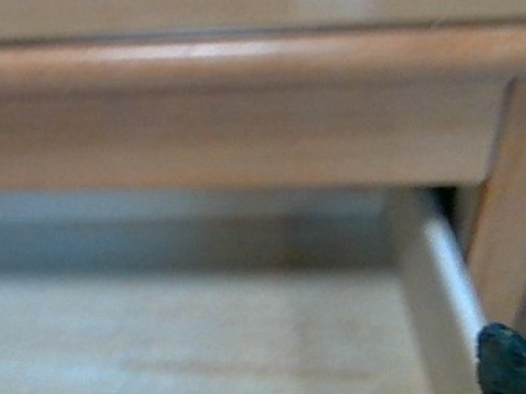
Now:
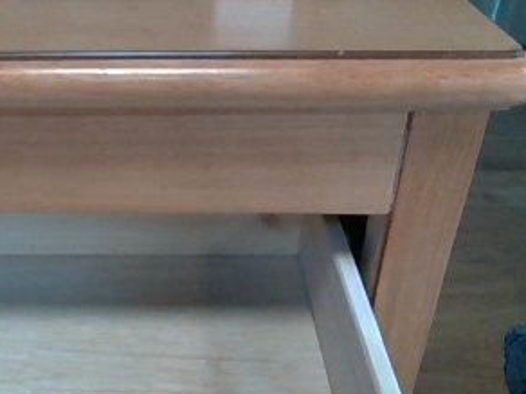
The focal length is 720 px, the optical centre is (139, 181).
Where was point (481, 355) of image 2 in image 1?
out of view
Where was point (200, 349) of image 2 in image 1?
[286, 315]
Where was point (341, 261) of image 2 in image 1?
[432, 227]
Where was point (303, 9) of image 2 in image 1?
out of view
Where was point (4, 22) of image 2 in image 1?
[83, 0]
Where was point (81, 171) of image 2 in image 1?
[167, 149]
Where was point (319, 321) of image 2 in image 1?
[409, 285]
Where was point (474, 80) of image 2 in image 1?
out of view
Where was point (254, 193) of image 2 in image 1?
[343, 165]
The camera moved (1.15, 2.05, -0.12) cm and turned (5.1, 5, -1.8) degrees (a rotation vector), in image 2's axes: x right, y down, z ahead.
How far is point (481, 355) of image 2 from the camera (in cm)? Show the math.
Match in image 1: out of view, so can't triangulate
Depth by eye ≈ 80.4 cm
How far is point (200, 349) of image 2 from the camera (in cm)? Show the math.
Match in image 1: (286, 315)
Lens distortion: small
With the camera's turn undone = (286, 315) rotated by (-5.1, -5, 1.8) degrees = (219, 384)
Parallax in y = 384 − 349 = 35 px
Pixels from centre = 384 − 181 = 203 px
Depth = (focal length × move down − pixels from centre × move ahead) / parallax = (720 × 2.05 − 203 × (-0.12)) / 35 = (1476 − (-24.36)) / 35 = 1500.36 / 35 = 42.9 cm
